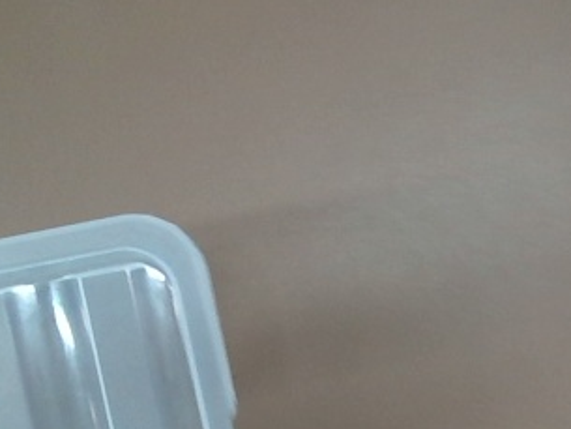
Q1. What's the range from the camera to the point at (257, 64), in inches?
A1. Roughly 21.0in.

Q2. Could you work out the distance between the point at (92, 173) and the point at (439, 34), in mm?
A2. Roughly 264mm in a straight line.

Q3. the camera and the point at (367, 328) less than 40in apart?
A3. Yep

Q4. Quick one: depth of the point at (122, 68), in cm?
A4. Looks like 54.2cm.

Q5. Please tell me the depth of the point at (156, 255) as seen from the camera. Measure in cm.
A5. It's 33.8cm away.

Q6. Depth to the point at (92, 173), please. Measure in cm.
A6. 53.9cm, roughly.

